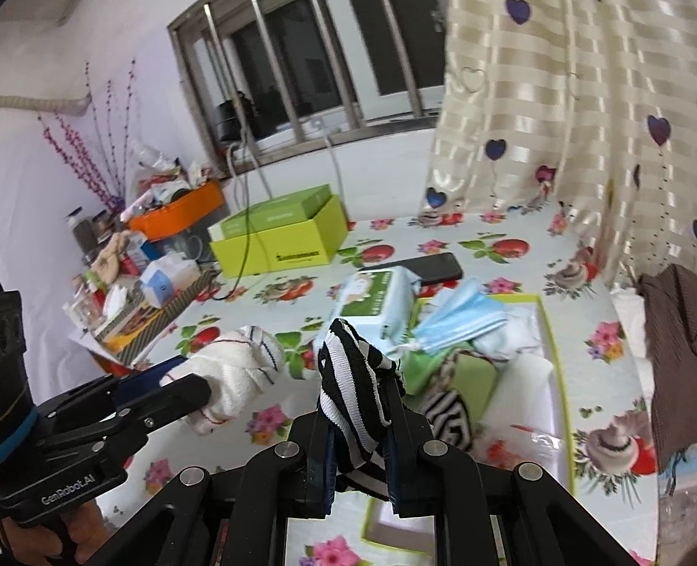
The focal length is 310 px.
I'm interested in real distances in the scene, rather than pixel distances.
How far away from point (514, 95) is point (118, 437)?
0.607 meters

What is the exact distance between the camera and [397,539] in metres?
0.175

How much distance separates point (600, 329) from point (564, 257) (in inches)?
6.09

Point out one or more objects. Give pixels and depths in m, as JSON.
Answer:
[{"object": "striped cloth", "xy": [352, 389], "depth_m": 0.087}, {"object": "black phone", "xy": [433, 266], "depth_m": 0.472}, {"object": "table", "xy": [221, 448], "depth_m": 0.294}, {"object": "green-edged tray", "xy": [557, 369], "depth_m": 0.232}]

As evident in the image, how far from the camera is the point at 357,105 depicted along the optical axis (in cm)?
63.4

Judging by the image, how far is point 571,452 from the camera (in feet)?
0.531

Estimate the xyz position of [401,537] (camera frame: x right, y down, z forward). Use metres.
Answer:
(0.039, 0.192, 0.175)

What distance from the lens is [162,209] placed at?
656 mm

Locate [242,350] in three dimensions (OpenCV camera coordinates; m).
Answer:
(-0.060, 0.037, 0.165)

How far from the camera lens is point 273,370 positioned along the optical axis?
175 mm

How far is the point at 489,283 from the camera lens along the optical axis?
0.414 metres

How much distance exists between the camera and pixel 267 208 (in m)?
0.573

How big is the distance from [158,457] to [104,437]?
28.7cm

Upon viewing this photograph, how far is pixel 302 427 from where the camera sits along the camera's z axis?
0.087 m

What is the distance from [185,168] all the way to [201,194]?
0.170 m

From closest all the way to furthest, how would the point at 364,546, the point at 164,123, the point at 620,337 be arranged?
the point at 364,546, the point at 620,337, the point at 164,123

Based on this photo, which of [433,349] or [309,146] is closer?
[433,349]

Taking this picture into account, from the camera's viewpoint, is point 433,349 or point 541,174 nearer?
point 433,349
